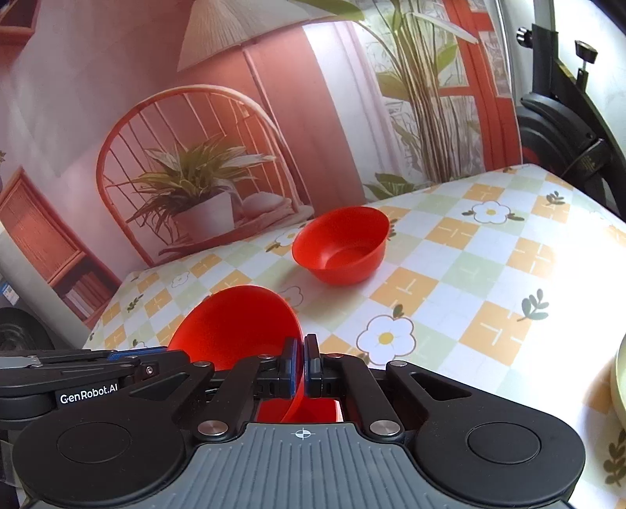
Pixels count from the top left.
please estimate depth for the spot at (x=188, y=260)
Give it in centimetres.

56.2 centimetres

Check the photo: how much farther is the spot at (x=238, y=34) than the spot at (x=522, y=228)? Give it in centimetres.

8.0 centimetres

What's the length of the vector from the spot at (x=238, y=34) to the spot at (x=342, y=113)? Give it in centimetres.

24.2 centimetres

How far does the spot at (x=342, y=113) lie from the point of view of this shot? Give it in centimetres.

47.9 centimetres

